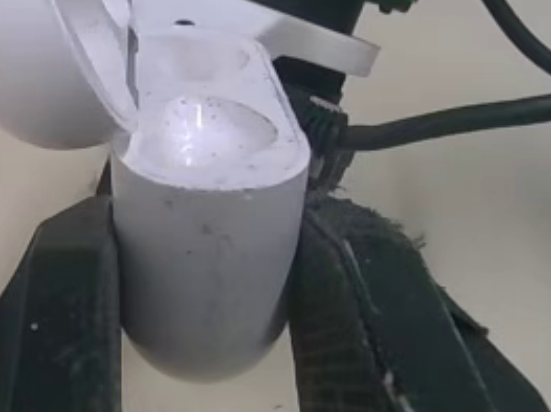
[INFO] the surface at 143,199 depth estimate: 79mm
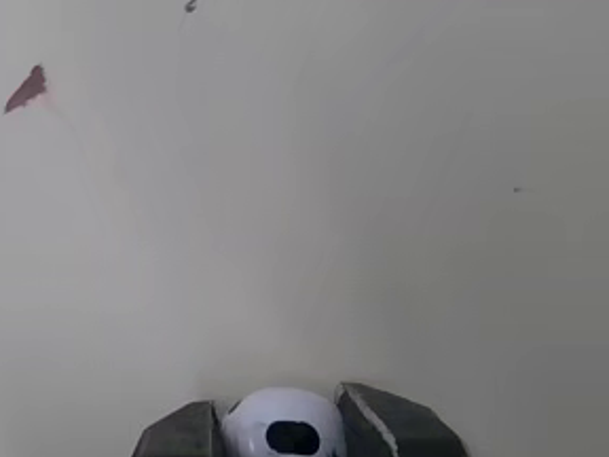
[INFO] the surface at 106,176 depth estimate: 101mm
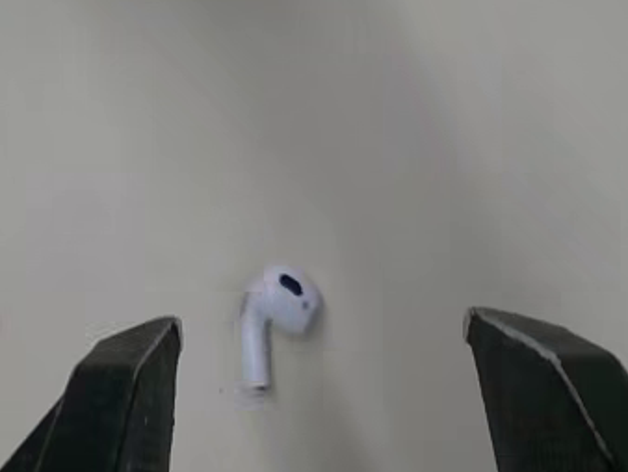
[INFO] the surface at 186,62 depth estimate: 168mm
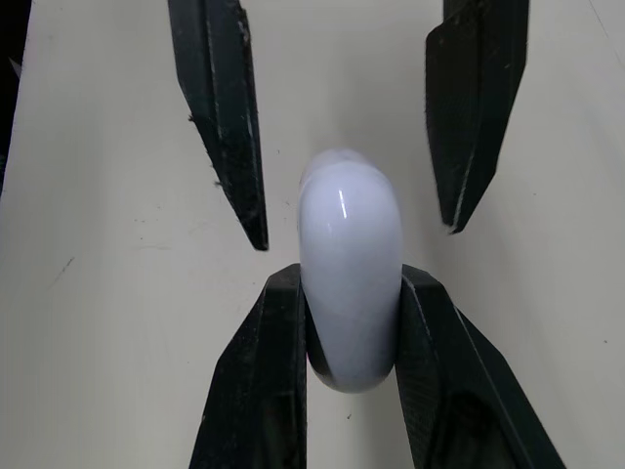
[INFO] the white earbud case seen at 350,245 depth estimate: 68mm
